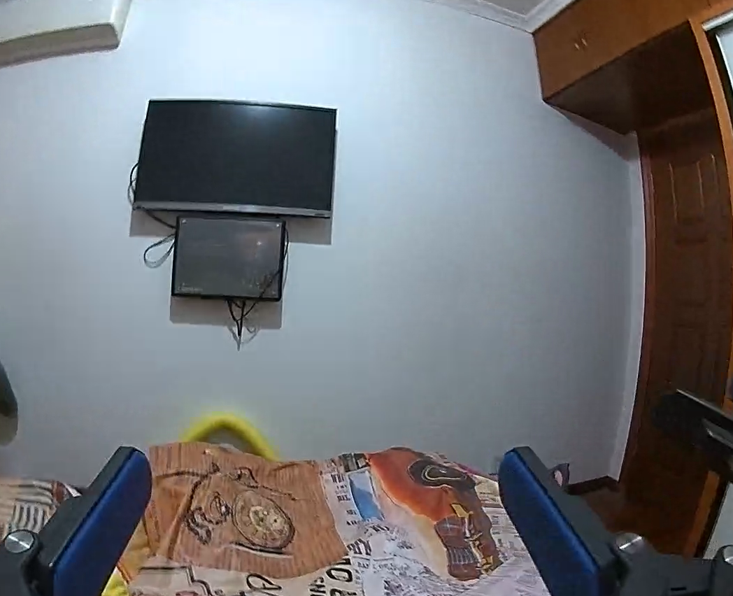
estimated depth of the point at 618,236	7 feet
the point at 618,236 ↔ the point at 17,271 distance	9 feet
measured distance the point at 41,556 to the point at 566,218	7 feet
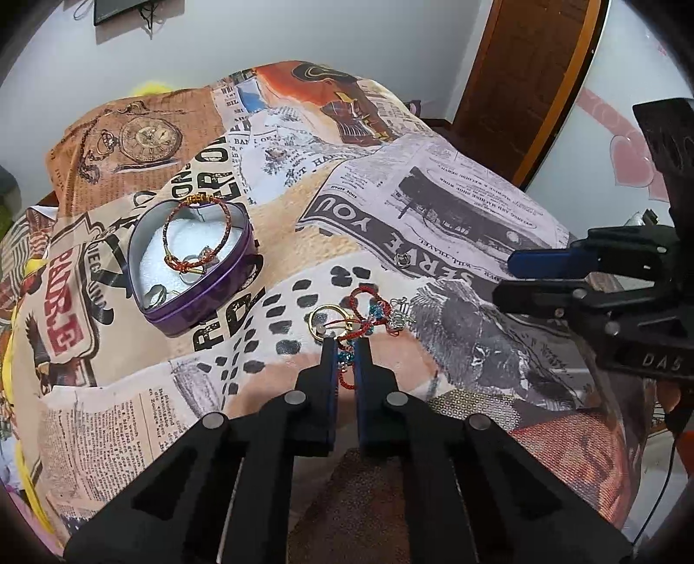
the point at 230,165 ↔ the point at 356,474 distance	1 foot
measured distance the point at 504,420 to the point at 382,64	6 feet
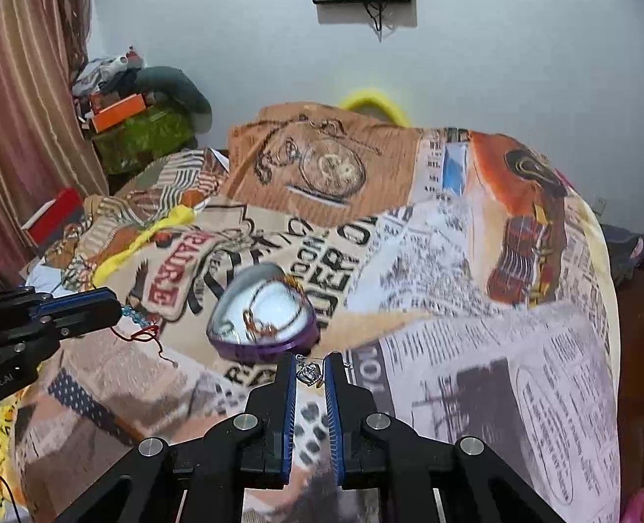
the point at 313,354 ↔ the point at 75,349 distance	1 foot
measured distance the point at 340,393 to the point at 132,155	5 feet
